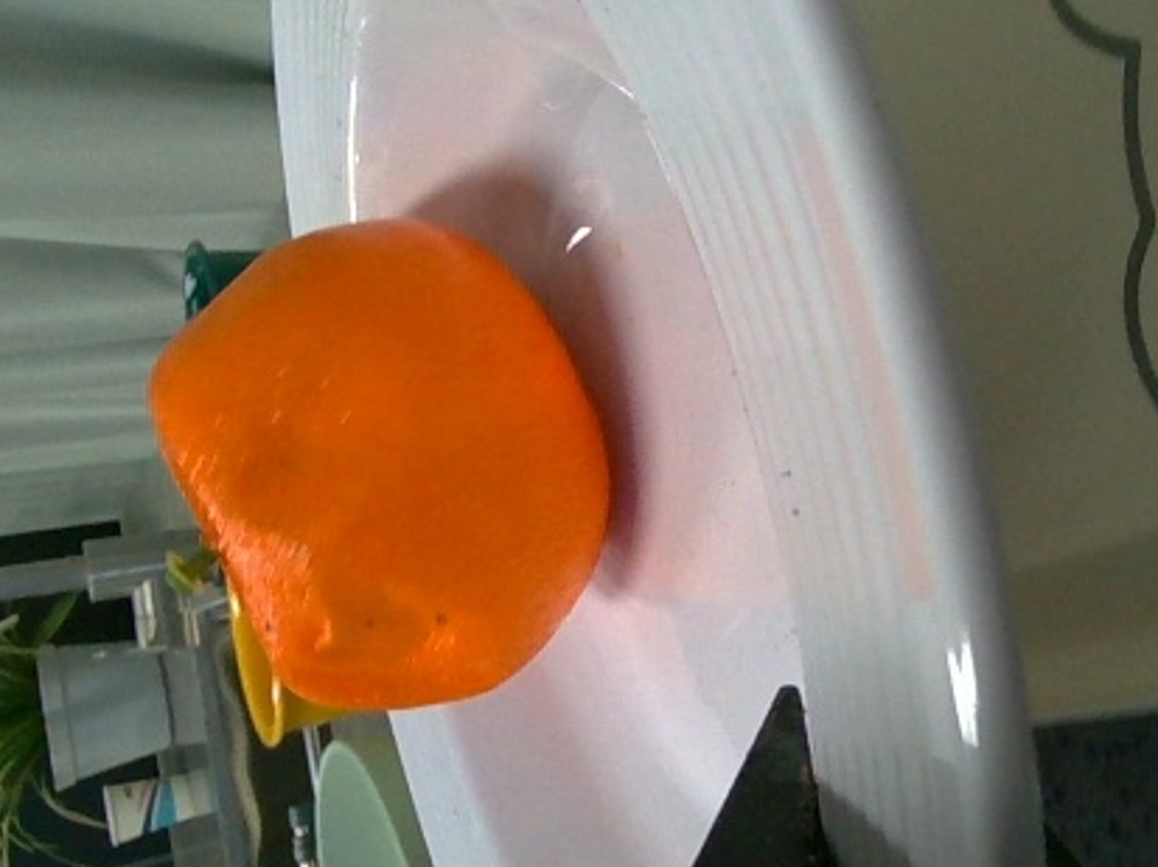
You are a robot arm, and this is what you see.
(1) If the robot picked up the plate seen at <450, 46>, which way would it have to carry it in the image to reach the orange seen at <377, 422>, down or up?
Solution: Down.
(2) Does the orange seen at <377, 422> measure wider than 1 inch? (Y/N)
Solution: Y.
